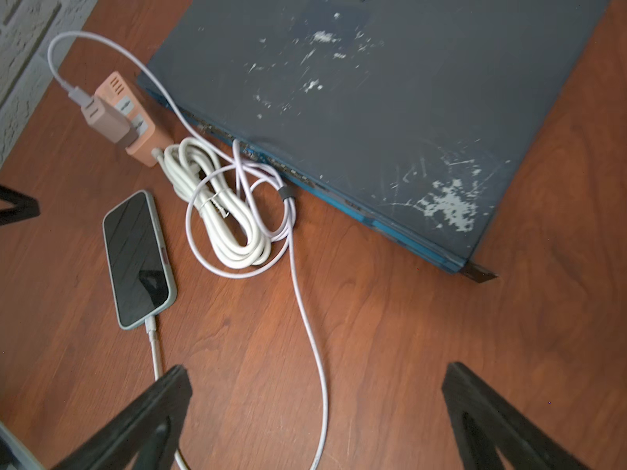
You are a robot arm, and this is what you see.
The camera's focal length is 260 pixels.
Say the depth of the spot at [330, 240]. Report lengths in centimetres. Close to 26.4 centimetres.
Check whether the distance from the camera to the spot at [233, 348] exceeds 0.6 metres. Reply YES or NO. NO
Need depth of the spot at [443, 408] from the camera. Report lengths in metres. Approximately 0.199 metres.
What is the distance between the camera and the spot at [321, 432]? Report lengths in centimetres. Around 22.1 centimetres.
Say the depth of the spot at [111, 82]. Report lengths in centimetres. Around 40.1 centimetres.
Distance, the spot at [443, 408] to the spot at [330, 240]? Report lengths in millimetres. Looks like 158 millimetres.
